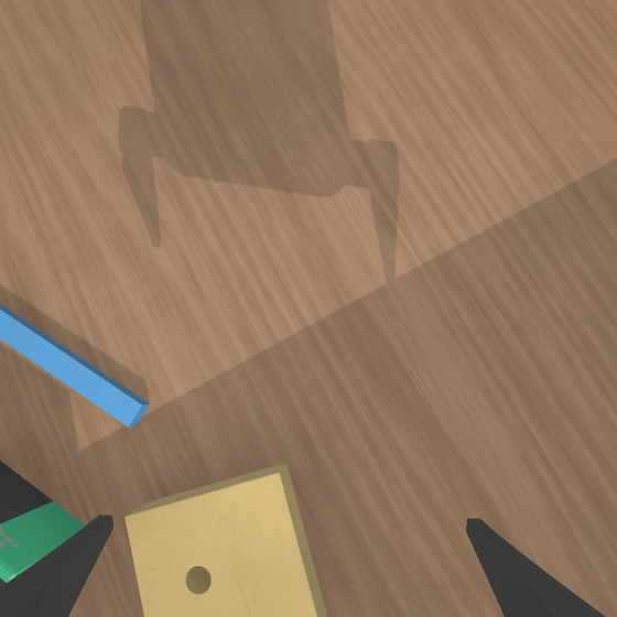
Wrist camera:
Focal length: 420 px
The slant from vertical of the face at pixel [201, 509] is 90°.
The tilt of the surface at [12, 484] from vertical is 0°.
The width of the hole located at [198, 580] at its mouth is 1.0 centimetres.
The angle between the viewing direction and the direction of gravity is 10°.
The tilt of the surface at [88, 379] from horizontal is 0°.
